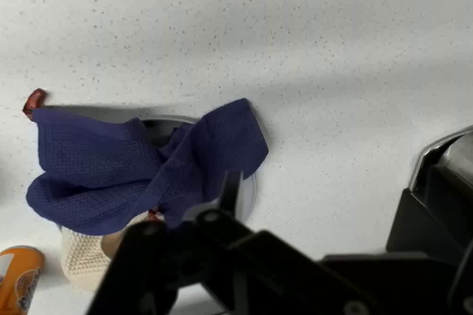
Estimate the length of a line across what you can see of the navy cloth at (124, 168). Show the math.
Real size ≈ 24.9 cm
Opposite edges: (45, 172), (261, 163)
Size in pixels = √((261 - 45)² + (172 - 163)²) = 216 px
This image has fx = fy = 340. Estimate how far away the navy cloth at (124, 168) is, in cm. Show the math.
Depth = focal length × real size / size in pixels = 340 × 24.9 / 216 = 39.2 cm
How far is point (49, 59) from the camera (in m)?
0.354
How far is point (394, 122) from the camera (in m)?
0.530
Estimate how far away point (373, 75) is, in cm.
47.2
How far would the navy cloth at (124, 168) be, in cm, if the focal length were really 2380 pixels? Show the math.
Depth = focal length × real size / size in pixels = 2380 × 24.9 / 216 = 274.4 cm
